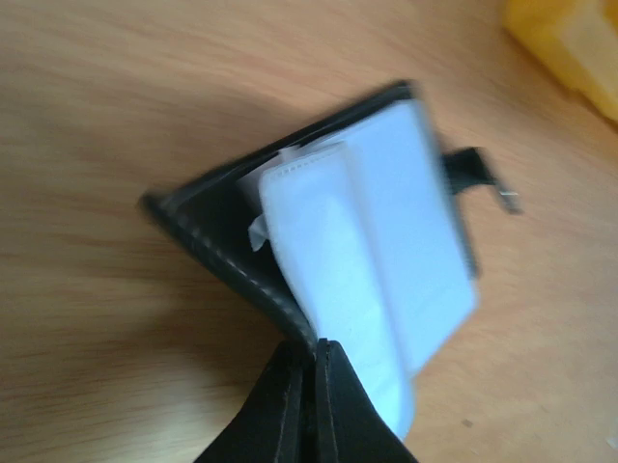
Question: More than 0.2 m between the camera and the point at (x=281, y=393)?
1: No
2: Yes
Answer: 1

Question: What's the z-distance of the point at (x=575, y=196) from the camera?
1: 0.099 m
2: 0.199 m
3: 0.282 m
4: 0.140 m
Answer: 3

Question: is the point at (x=182, y=350) nearer to camera compared to the point at (x=538, y=242)
1: No
2: Yes
Answer: 2

